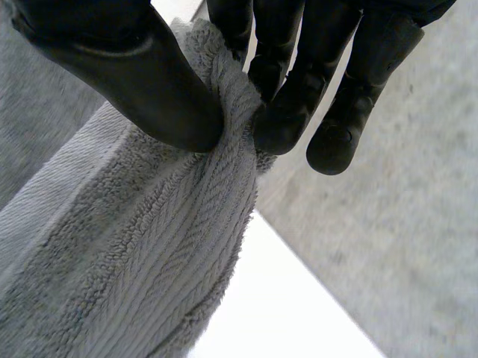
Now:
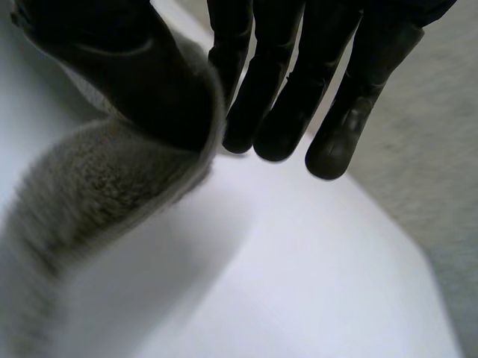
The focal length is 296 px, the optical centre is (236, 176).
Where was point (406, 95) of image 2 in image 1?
[445, 273]
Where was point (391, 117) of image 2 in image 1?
[431, 296]
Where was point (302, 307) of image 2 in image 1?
out of view
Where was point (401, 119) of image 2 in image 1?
[444, 300]
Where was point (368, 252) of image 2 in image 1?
out of view
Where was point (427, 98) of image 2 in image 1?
[472, 280]
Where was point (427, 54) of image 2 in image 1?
[461, 231]
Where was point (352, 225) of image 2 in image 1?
out of view
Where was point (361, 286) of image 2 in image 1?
out of view
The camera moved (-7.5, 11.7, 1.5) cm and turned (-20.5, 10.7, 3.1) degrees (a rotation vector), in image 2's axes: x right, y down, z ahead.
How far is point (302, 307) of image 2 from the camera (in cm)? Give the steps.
Match in image 1: out of view, so can't triangulate
Estimated depth ≈ 30.9 cm
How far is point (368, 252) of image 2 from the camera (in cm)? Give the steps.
Match in image 1: out of view, so can't triangulate
Estimated depth ≈ 49.0 cm
